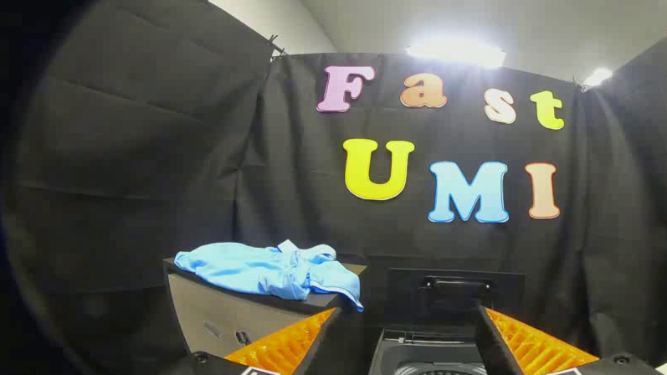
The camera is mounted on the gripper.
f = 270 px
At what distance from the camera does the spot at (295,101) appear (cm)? 131.3 centimetres
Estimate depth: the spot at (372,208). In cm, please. 117.0 centimetres
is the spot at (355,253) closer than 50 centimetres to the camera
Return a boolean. false
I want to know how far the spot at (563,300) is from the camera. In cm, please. 79.3 centimetres
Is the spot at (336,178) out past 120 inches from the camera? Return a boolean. false
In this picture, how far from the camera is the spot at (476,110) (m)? 1.111 metres
